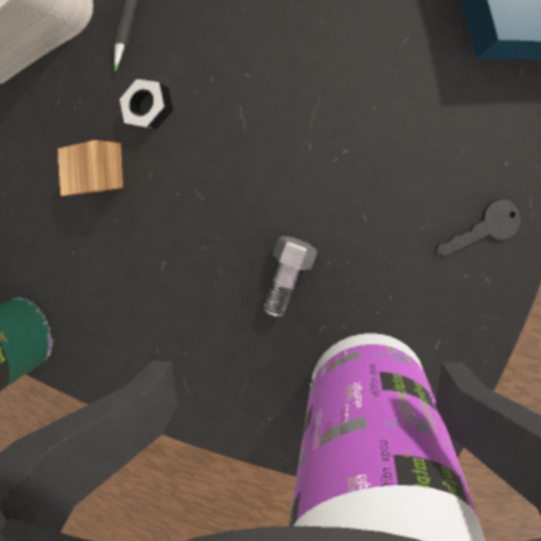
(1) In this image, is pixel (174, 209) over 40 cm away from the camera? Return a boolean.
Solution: False
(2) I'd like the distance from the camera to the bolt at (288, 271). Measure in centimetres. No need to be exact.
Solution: 20
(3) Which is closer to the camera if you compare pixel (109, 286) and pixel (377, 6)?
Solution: pixel (377, 6)
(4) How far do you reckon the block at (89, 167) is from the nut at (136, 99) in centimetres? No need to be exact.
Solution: 5
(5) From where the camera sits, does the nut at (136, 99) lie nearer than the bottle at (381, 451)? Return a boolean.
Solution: False
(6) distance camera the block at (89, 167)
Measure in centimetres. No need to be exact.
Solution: 20
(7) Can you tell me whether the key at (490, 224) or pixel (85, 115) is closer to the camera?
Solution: key at (490, 224)
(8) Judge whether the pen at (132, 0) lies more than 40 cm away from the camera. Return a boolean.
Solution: False
